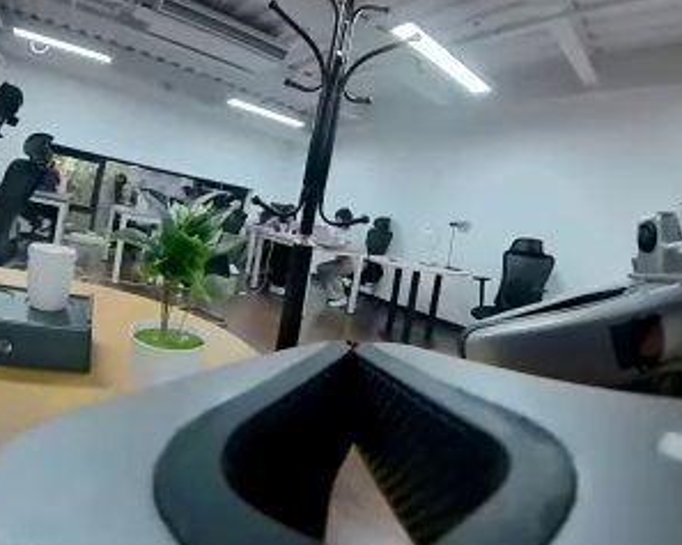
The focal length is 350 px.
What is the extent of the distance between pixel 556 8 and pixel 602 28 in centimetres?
85.1

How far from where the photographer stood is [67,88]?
3.65m

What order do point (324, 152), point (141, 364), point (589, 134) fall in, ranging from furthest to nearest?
point (589, 134), point (324, 152), point (141, 364)

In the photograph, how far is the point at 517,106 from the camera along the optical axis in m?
3.22

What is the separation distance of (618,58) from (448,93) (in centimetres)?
191.7

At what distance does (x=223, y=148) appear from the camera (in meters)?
5.08

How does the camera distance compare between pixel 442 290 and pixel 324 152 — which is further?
pixel 442 290

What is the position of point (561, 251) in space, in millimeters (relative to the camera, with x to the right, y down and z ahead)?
(2143, -108, 3096)

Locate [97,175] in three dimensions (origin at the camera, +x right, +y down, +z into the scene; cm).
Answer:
(-378.8, -129.0, 460.3)

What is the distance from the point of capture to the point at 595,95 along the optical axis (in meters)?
2.62

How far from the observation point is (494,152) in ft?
11.45

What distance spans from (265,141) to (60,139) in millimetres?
3111

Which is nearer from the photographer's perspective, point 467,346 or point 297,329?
point 467,346

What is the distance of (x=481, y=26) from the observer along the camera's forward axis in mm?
2507

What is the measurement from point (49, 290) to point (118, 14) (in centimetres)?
377.1

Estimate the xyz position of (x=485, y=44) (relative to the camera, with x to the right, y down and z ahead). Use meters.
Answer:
(1.484, -2.200, 2.799)

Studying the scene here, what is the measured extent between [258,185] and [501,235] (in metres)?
3.81

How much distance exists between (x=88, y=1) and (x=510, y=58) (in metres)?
4.47

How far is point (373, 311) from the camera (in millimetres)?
4438

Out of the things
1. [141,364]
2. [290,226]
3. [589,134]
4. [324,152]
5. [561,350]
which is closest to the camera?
[561,350]

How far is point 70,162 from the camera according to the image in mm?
4272

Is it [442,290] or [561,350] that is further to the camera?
[442,290]

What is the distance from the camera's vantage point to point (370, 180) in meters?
4.84
